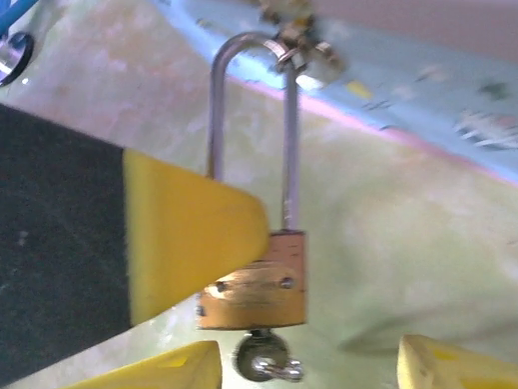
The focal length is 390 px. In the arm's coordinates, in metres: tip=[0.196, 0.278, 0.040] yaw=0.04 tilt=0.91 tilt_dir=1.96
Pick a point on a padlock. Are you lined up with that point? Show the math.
Padlock: at (260, 298)
Where the gripper would land, going straight down: (349, 358)
Gap right in the image ~ -0.012 m
Gap up in the image ~ 0.015 m
Image right, in the arm's axes = (cos(yaw), sin(yaw)) = (cos(0.04), sin(0.04)) = (0.999, 0.040)
Image up, in the arm's axes = (-sin(yaw), cos(yaw)) = (-0.040, 0.999)
Move = gap right * image right + gap up * image up = -0.012 * (0.999, 0.040) + 0.015 * (-0.040, 0.999) = (-0.013, 0.015) m
Goal = tip + move = (0.196, 0.278) + (-0.013, 0.015) = (0.183, 0.293) m
Distance to move = sqrt((-0.013)**2 + 0.015**2) = 0.01985 m
Lined up (within 0.02 m)? 0.01985 < 0.02, so yes
